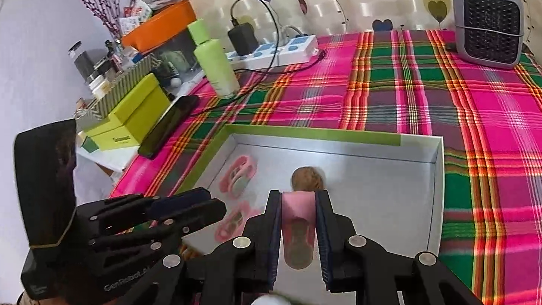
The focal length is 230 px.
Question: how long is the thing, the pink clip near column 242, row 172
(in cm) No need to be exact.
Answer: 5

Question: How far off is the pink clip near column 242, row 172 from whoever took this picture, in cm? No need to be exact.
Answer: 24

